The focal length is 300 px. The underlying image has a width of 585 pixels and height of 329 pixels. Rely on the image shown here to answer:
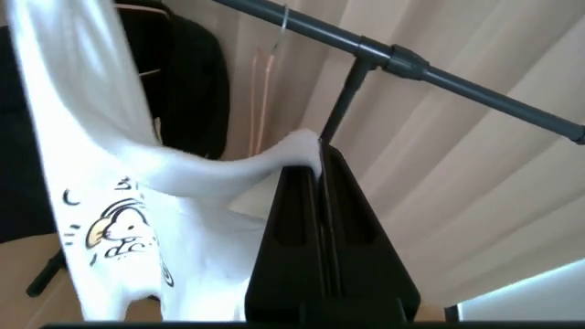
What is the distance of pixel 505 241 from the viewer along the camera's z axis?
3.294 feet

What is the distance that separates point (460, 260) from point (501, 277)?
19.2cm

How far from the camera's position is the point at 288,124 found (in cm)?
85.0

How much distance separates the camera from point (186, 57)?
2.012ft

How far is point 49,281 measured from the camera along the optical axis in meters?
1.142

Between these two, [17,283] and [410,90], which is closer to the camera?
[410,90]

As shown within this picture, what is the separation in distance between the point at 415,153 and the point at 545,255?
66.7 cm

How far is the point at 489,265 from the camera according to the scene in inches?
44.64

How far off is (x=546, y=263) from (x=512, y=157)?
0.573m

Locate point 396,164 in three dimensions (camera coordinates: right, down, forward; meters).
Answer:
(0.304, 0.003, 0.861)

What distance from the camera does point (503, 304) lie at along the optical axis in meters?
1.223

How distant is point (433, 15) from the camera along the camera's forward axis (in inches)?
21.99

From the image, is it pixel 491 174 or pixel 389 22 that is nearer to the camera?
pixel 389 22

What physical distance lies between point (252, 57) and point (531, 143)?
2.327 ft

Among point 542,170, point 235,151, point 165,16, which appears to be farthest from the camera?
point 235,151

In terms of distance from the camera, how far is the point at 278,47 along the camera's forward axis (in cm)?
68.2

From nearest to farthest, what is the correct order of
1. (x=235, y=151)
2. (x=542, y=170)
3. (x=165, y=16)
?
(x=165, y=16) < (x=542, y=170) < (x=235, y=151)

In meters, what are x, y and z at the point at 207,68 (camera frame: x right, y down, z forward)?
(-0.193, -0.220, 0.677)

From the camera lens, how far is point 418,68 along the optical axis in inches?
13.07

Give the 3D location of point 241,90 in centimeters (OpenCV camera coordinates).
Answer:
(-13.3, -19.9, 79.7)

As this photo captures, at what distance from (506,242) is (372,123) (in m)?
0.687

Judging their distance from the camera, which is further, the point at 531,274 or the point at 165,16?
the point at 531,274

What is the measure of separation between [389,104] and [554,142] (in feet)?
1.297
